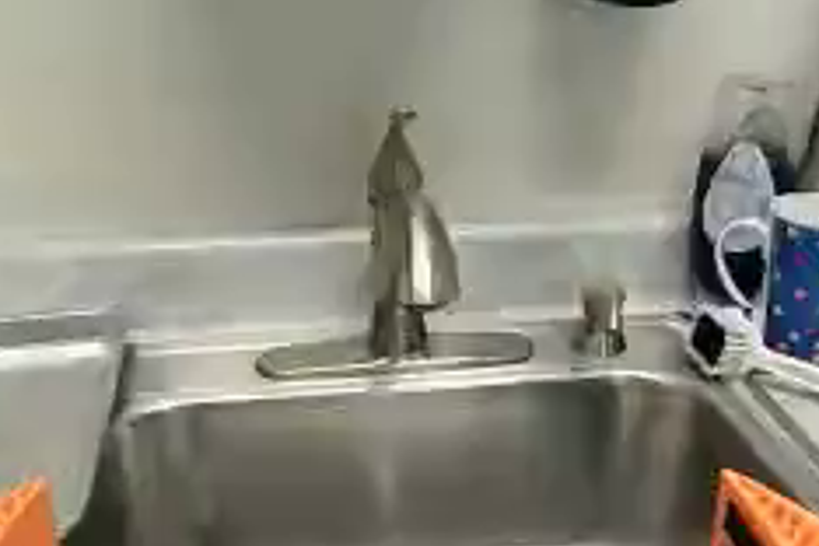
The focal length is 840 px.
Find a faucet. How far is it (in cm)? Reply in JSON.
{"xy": [411, 274], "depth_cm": 53.4}
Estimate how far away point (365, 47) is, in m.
0.760
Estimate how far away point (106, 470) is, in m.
0.658
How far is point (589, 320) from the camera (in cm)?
78.3
